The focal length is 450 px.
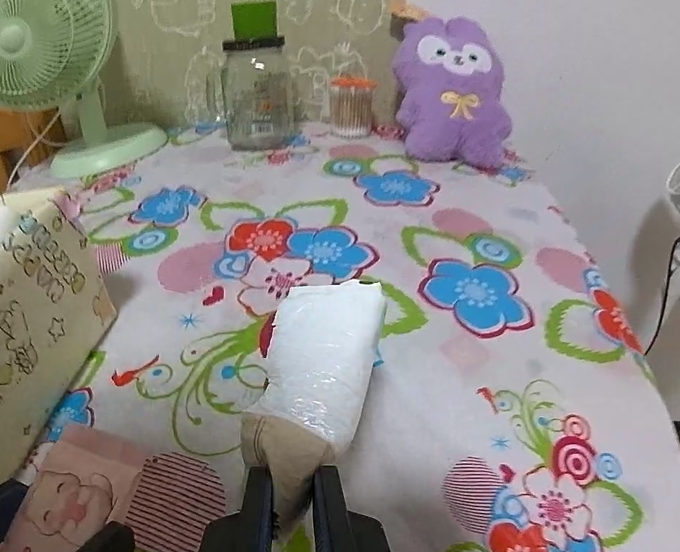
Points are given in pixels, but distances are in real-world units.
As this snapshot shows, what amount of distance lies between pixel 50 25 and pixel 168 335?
39.3 centimetres

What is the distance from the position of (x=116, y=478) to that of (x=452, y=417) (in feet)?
0.524

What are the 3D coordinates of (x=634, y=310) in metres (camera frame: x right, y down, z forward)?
(0.605, 0.036, 0.767)

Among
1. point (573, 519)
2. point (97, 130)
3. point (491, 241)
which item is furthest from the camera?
point (97, 130)

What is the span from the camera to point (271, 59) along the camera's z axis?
18.59 inches

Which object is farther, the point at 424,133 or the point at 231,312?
the point at 424,133

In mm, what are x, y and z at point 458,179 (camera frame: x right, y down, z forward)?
(129, -109, 469)

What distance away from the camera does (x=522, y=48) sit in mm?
546

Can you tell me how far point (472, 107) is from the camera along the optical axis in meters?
0.479

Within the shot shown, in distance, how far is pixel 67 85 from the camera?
0.420m

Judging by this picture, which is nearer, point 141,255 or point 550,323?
point 550,323

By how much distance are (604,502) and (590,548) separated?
2.8 cm

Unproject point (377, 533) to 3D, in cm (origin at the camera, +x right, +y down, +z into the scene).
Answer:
(0.9, 5.5, 8.4)

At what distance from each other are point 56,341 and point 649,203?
0.844m

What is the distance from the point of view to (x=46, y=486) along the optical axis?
0.115m

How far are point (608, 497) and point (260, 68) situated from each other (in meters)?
0.509

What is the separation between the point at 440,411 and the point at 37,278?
0.217 m

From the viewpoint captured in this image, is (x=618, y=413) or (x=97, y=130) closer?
(x=618, y=413)

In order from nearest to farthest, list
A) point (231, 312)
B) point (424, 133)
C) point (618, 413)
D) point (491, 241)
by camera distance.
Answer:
point (618, 413) → point (231, 312) → point (491, 241) → point (424, 133)

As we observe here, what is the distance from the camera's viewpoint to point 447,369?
9.43 inches

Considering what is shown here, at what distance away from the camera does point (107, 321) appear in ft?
0.845

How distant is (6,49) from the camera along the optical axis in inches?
13.69

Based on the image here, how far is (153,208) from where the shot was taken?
1.328 feet
